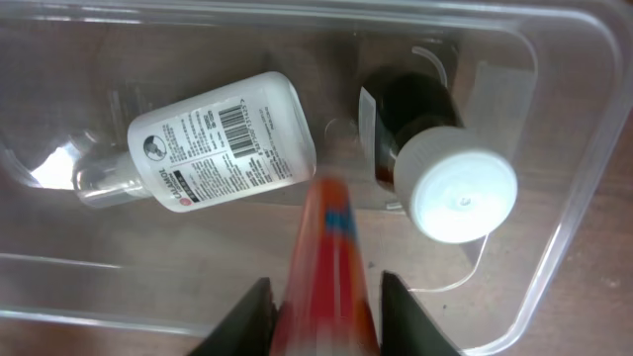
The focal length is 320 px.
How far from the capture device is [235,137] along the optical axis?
166 mm

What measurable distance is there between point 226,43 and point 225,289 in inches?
7.26

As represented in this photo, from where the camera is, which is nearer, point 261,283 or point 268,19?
point 261,283

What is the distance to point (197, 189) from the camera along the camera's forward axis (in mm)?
181

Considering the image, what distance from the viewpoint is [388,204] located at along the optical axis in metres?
0.218

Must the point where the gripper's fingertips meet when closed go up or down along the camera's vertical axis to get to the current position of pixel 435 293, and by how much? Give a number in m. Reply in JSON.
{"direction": "down", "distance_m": 0.055}

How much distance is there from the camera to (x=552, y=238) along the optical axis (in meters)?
0.221

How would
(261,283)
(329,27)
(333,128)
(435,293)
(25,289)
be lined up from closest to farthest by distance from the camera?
1. (261,283)
2. (329,27)
3. (333,128)
4. (435,293)
5. (25,289)

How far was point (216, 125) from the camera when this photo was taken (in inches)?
6.50

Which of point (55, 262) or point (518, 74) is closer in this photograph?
point (518, 74)

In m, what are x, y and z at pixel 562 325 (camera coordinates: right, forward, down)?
(0.197, 0.252, 0.118)

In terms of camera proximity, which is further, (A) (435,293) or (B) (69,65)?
(A) (435,293)

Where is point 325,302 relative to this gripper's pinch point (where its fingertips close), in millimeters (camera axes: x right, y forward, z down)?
(3, -14, -3)

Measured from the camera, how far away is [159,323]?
0.279 meters

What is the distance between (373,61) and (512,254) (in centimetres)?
16.9

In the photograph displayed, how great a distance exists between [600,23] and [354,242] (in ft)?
0.599

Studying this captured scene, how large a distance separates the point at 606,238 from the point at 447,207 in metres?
0.215

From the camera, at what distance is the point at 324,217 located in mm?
114

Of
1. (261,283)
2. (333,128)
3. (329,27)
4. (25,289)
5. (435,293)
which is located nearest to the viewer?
(261,283)

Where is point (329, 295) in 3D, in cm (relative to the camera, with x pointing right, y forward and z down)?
(0.4, 8.3, 3.1)

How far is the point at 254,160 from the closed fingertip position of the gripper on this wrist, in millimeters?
92

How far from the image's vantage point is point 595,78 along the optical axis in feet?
0.584

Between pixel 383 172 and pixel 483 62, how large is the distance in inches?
4.25

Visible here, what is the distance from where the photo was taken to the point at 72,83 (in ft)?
0.646

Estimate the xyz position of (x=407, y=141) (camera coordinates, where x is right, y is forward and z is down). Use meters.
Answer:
(0.030, 0.103, -0.011)

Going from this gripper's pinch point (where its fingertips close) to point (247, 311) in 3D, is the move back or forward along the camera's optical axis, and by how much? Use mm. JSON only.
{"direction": "back", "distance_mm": 24}
